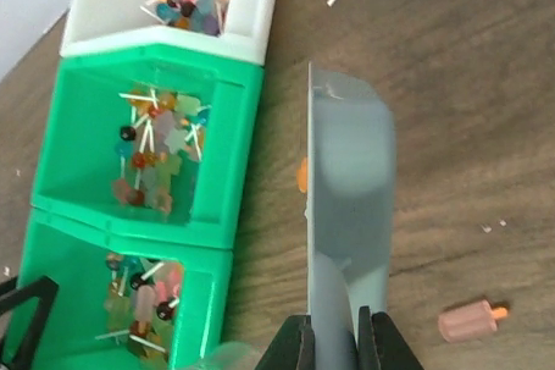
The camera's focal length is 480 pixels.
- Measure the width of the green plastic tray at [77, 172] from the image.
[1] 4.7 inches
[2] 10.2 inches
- 1
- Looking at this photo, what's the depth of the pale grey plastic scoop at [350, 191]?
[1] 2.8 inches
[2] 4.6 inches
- 2
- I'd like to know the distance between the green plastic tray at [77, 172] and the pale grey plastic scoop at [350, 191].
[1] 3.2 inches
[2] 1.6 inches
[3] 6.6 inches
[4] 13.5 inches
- 4
